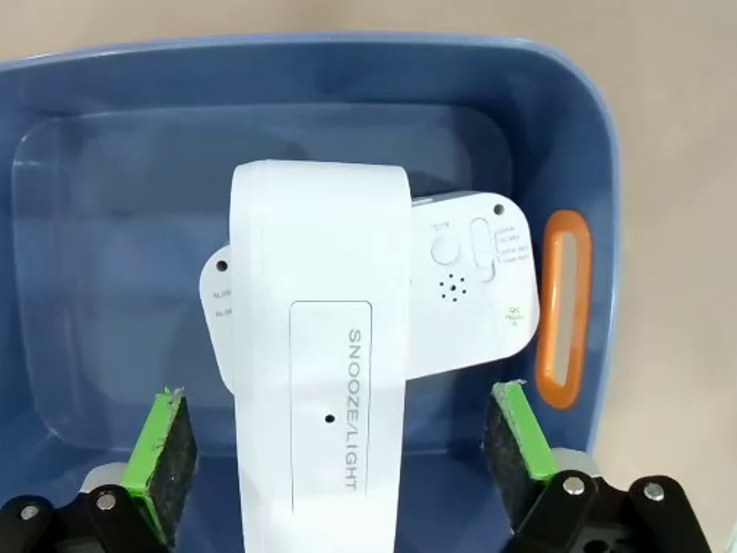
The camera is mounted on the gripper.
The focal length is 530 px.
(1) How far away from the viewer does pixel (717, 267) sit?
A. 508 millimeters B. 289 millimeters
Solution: B
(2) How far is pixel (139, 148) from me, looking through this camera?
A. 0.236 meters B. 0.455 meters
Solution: A
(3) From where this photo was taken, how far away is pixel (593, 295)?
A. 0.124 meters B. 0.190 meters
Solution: B
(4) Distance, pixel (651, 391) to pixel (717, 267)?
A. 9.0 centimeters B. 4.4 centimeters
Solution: A
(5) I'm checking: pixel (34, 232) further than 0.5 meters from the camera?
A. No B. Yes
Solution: A
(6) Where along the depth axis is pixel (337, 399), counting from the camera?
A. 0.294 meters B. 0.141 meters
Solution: B
